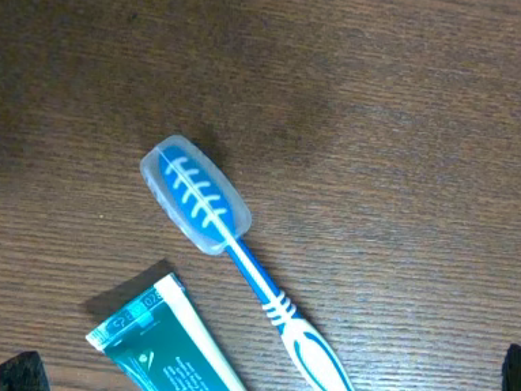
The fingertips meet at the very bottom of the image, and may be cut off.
Input: distance camera the blue-and-white toothbrush
Output: 12.8 centimetres
Input: distance camera the teal toothpaste tube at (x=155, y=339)
Output: 14.5 centimetres
Input: how much left or right till im lined up with the blue-and-white toothbrush
Output: left by 1.9 centimetres
Input: How much do the fingers need to go left or right to get in line with the teal toothpaste tube?
Output: left by 3.4 centimetres
Input: image from the wrist: is it up or down to get on the blue-and-white toothbrush
Output: up
